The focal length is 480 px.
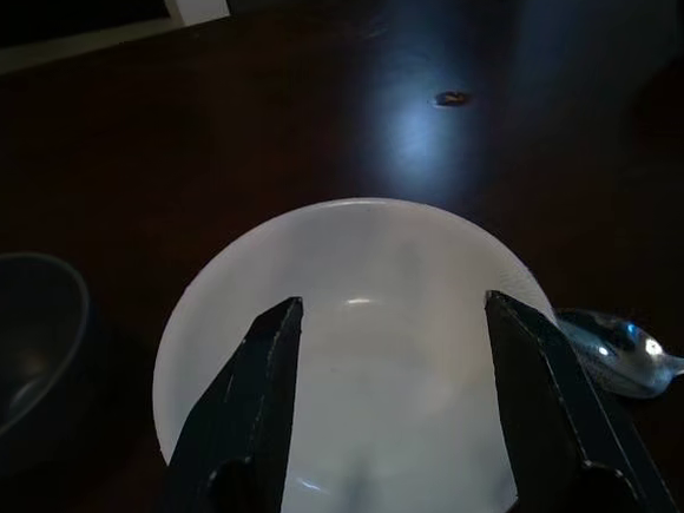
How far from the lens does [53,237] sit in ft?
1.078

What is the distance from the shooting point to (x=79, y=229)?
33.2 centimetres

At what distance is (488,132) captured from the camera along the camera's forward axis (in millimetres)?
347

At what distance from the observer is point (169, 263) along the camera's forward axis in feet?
0.965

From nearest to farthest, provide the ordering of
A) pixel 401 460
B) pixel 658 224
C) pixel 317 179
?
pixel 401 460 < pixel 658 224 < pixel 317 179

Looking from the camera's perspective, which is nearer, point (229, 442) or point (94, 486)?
point (229, 442)

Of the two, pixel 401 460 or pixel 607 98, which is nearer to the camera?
pixel 401 460

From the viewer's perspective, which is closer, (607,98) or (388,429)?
(388,429)

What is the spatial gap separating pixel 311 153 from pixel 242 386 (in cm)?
29.2

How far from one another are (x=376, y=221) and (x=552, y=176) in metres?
0.142

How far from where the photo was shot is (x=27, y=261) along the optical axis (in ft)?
0.700

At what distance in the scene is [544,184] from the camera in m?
0.303

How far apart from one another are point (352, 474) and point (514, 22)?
1.411ft

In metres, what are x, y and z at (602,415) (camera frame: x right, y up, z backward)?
(0.037, -0.023, -0.069)

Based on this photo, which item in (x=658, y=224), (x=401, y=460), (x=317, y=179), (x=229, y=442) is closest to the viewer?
(x=229, y=442)

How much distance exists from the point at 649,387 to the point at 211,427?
199mm

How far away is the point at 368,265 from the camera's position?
0.789 feet

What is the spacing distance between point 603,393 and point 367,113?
335 mm

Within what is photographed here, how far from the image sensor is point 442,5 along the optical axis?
19.44 inches

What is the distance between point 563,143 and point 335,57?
0.743 ft

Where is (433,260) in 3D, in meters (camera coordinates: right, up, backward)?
(0.042, -0.002, -0.226)

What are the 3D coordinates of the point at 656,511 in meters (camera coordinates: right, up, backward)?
(0.039, -0.031, -0.060)

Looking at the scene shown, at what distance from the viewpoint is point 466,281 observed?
21.6 cm
